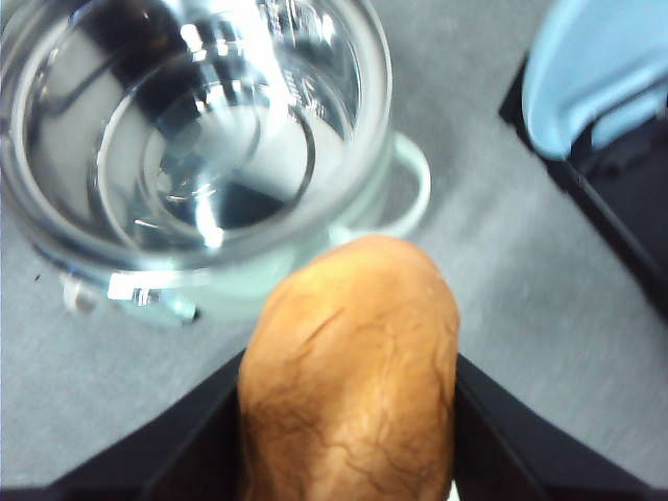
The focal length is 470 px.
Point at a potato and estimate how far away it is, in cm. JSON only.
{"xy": [347, 375], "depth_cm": 9.0}
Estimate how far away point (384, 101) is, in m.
0.263
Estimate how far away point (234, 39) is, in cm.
35.9
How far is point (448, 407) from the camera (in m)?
0.098
